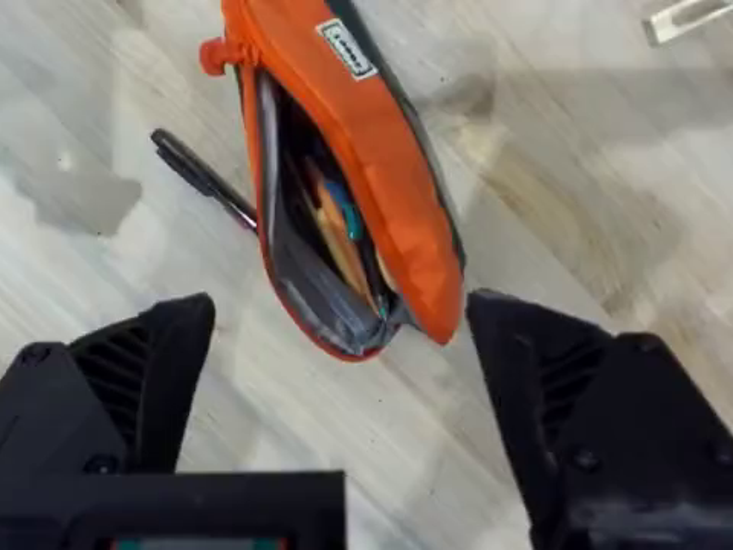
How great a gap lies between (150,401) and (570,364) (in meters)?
0.10

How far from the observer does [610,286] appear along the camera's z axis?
0.36 metres

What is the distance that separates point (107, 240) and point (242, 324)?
118 millimetres

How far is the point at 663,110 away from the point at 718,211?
2.73 inches

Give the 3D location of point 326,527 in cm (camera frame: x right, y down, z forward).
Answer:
(-0.7, 4.2, 9.2)

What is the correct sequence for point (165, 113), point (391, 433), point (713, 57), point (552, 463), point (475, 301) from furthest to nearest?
point (391, 433) → point (165, 113) → point (713, 57) → point (475, 301) → point (552, 463)

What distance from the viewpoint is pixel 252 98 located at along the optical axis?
26.5 cm

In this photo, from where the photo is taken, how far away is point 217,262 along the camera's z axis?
398mm

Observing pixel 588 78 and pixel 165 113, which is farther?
pixel 165 113

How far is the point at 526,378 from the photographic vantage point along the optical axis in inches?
5.66

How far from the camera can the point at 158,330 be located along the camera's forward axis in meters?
0.16

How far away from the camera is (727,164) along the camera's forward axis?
0.33 m

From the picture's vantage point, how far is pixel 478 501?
1.390 feet

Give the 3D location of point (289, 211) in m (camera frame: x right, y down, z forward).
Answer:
(-0.047, -0.039, 0.339)

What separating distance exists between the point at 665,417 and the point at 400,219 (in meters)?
0.17

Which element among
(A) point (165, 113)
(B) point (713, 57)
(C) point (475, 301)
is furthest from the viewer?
(A) point (165, 113)

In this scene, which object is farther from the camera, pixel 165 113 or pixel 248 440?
pixel 248 440

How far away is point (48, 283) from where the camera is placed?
42.5 centimetres

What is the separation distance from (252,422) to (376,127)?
260 millimetres

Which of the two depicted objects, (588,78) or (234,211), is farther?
(234,211)

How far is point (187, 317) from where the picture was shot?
0.545 ft

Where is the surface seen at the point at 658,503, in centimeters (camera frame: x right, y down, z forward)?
(5.2, 4.1, 10.2)

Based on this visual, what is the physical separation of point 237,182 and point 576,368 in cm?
29.0
